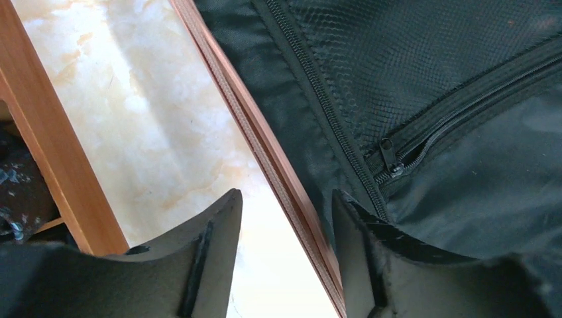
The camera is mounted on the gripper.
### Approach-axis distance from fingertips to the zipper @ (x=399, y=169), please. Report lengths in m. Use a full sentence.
In the gripper's forward direction, the gap from the tips to the zipper @ (x=399, y=169) measures 0.043 m.

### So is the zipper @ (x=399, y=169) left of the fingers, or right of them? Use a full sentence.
The zipper @ (x=399, y=169) lies to the gripper's right.

